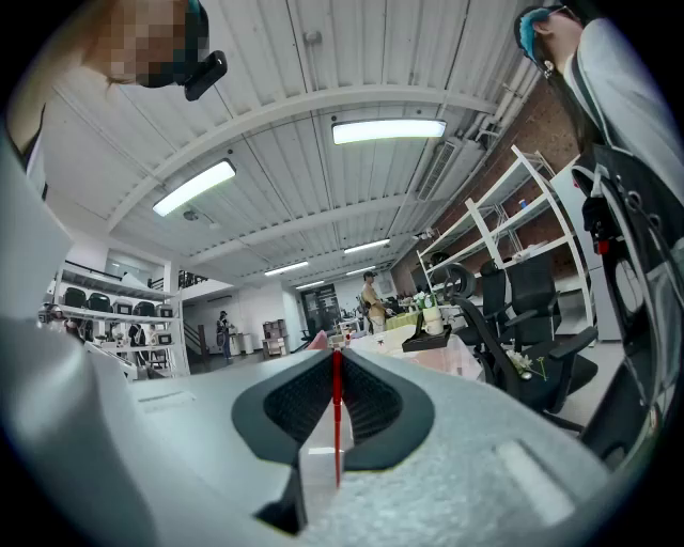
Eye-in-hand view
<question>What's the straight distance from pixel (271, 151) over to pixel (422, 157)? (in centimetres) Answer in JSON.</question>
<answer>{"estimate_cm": 201.6}</answer>
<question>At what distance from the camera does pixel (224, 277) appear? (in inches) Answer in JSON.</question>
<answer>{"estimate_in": 165.6}</answer>
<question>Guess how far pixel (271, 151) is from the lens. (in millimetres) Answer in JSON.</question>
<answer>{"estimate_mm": 1518}</answer>
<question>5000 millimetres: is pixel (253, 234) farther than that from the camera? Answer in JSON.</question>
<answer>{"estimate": false}</answer>
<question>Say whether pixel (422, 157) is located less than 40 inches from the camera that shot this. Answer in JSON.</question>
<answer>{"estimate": false}</answer>
